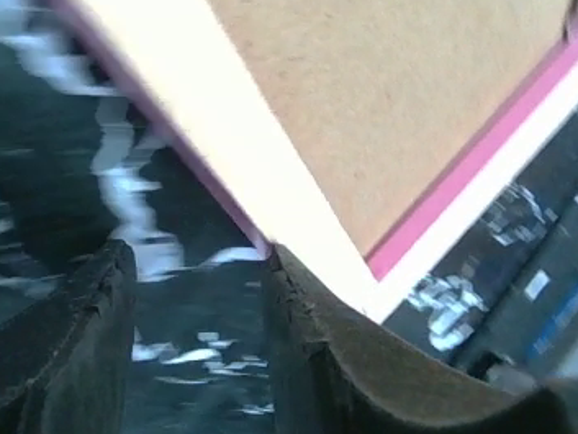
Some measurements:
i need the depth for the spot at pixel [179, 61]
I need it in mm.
130 mm
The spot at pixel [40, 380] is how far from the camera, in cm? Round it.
7 cm
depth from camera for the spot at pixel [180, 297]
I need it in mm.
168 mm
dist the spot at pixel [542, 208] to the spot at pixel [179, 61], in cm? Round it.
20 cm
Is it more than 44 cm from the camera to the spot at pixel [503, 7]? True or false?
false
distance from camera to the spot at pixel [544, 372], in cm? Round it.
41 cm
